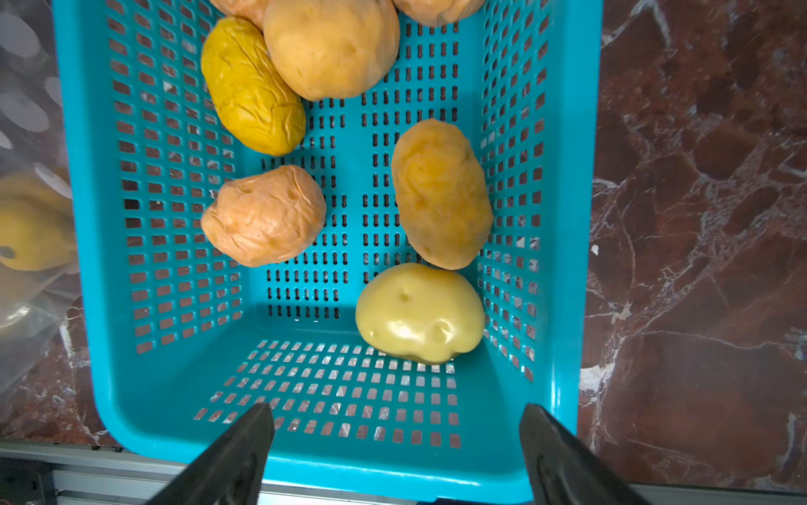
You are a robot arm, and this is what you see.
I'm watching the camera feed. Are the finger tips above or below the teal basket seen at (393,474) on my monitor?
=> The finger tips appear above the teal basket seen at (393,474) in the photo.
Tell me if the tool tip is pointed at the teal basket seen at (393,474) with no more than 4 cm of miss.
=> No.
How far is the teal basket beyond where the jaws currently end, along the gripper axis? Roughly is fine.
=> 2 cm along the approach axis.
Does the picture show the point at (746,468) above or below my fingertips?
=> In the picture, the point at (746,468) is below the fingertips.
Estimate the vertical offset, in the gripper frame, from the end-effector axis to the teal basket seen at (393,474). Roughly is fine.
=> It's 7 cm down.
